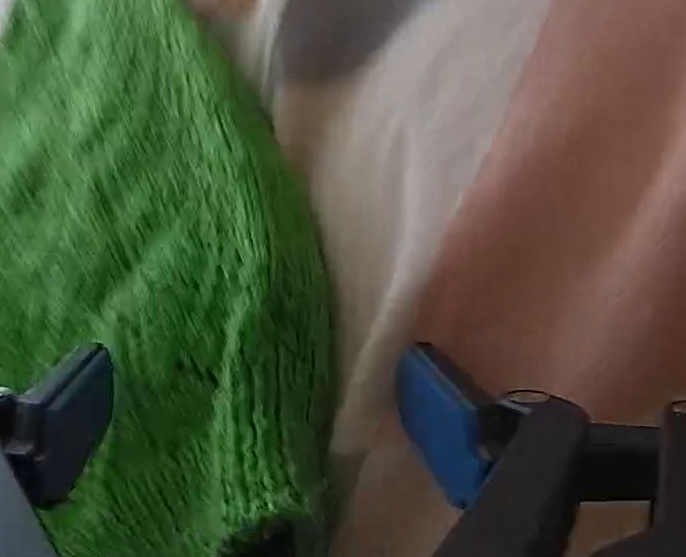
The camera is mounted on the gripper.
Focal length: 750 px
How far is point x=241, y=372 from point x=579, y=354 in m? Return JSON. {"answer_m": 0.070}
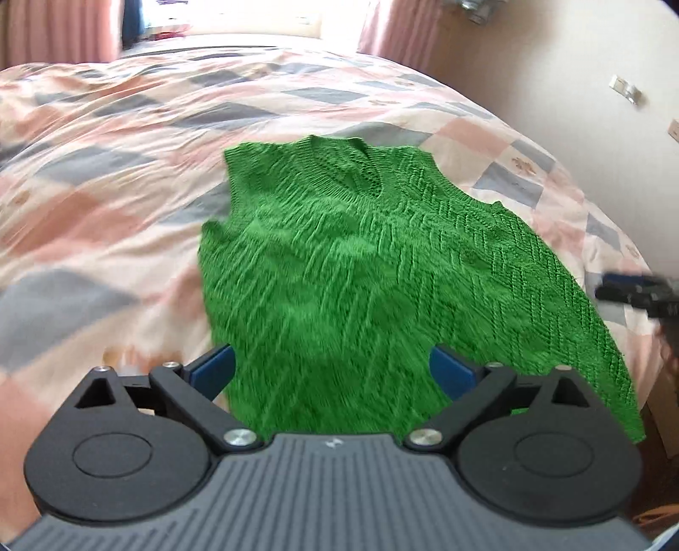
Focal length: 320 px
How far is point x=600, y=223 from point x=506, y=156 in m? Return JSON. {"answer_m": 0.283}
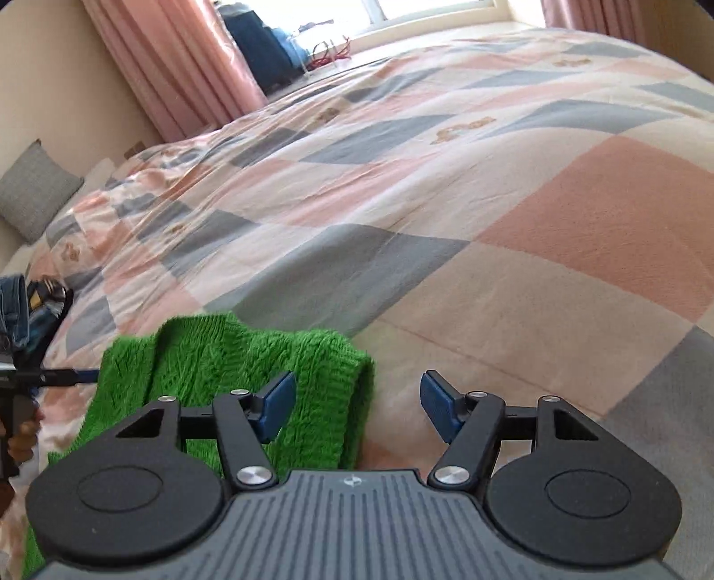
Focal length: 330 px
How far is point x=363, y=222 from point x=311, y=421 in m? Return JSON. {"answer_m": 0.153}
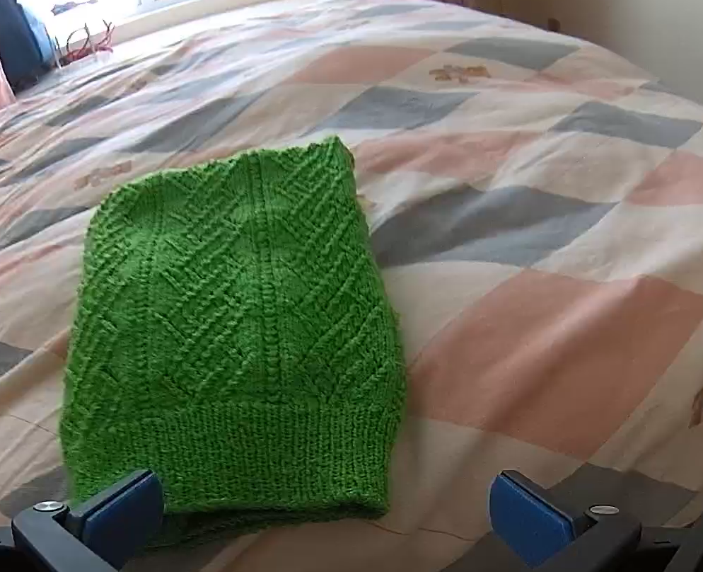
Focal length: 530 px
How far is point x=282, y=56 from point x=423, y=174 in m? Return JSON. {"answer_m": 0.624}
